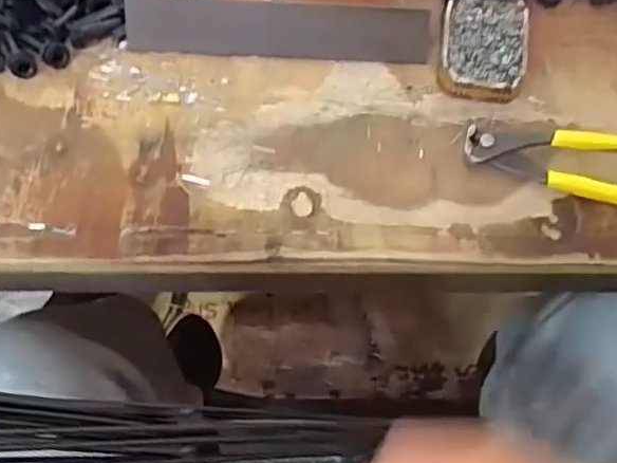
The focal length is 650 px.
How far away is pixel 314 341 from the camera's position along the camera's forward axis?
1124mm

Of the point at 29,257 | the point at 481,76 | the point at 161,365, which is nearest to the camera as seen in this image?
the point at 29,257

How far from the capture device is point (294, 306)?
1144mm

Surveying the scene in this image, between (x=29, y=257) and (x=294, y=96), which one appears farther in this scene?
(x=294, y=96)

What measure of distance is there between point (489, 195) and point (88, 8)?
319 mm

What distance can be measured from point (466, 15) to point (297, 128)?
15.4 cm

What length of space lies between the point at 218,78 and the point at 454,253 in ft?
0.690

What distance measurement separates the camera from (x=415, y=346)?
111.2cm

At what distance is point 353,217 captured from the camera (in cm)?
42.4

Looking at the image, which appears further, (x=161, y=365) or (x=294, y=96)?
(x=161, y=365)

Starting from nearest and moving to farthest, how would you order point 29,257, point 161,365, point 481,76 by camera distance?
point 29,257
point 481,76
point 161,365

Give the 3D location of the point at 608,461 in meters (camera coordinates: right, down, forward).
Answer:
(0.200, 0.153, 0.410)

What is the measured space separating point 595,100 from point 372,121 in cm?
16.5

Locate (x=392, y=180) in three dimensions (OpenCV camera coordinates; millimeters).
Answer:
(58, -35, 437)

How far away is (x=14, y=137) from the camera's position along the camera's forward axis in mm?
456

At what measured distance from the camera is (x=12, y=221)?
1.400 ft

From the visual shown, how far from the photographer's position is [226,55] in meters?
0.488

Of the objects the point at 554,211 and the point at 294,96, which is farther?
the point at 294,96

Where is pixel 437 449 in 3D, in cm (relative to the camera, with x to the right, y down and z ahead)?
(6.1, 10.3, 29.6)

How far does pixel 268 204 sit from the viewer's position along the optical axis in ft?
1.408

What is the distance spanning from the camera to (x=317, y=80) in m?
0.475

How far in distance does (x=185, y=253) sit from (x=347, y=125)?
0.144 m

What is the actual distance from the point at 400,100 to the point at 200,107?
142 millimetres
